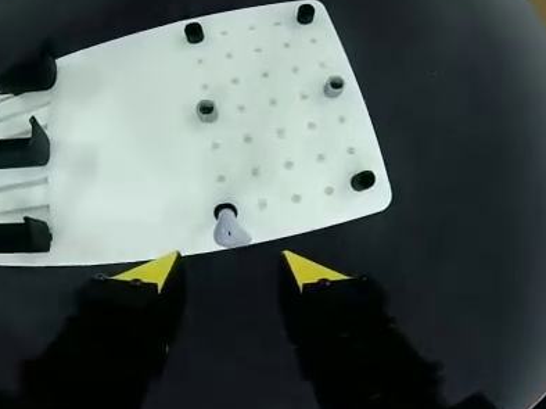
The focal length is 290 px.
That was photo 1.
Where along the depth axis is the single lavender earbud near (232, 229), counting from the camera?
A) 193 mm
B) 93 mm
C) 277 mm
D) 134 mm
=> D
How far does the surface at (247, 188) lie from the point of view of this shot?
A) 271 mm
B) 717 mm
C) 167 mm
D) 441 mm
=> C
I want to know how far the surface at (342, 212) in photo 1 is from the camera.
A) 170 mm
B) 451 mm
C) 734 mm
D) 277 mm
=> A
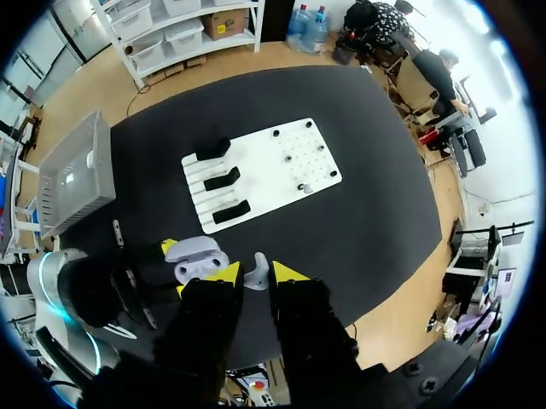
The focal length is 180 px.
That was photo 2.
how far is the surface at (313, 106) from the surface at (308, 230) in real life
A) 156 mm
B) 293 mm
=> B
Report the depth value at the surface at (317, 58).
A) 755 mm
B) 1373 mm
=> B
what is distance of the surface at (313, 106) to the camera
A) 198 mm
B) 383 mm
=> B
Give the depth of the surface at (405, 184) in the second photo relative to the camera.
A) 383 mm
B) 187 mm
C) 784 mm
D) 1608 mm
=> A
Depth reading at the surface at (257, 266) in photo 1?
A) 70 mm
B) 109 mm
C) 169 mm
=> C
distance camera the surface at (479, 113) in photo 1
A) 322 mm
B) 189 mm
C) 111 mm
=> B
